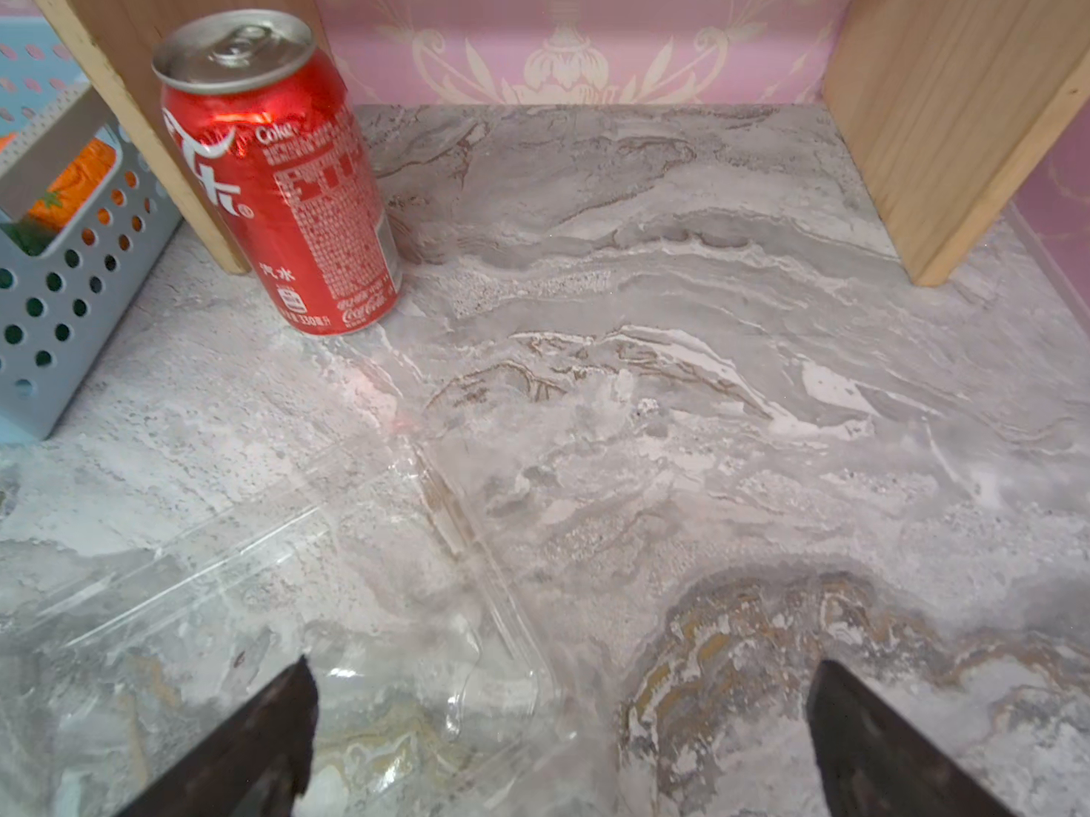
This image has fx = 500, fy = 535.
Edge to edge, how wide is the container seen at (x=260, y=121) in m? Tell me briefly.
The container seen at (x=260, y=121) measures 0.062 m across.
